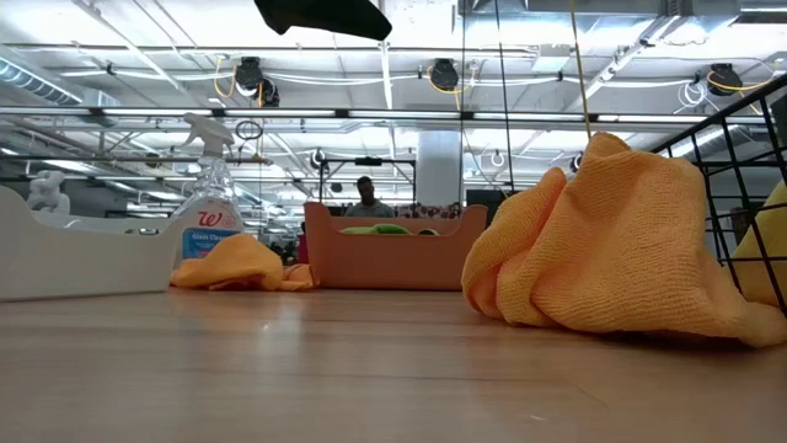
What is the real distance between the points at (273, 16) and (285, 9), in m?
0.028
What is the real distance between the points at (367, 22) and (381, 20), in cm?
0.9
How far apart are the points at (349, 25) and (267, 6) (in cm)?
6.7
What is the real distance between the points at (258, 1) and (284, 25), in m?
0.024
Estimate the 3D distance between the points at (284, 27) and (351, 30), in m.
0.069
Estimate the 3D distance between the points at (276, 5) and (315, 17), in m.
0.027
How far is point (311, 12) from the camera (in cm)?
25.2
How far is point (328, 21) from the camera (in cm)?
25.1
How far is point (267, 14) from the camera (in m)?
0.277
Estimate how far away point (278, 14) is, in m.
0.264
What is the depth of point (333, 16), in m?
0.250
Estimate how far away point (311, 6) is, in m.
0.252
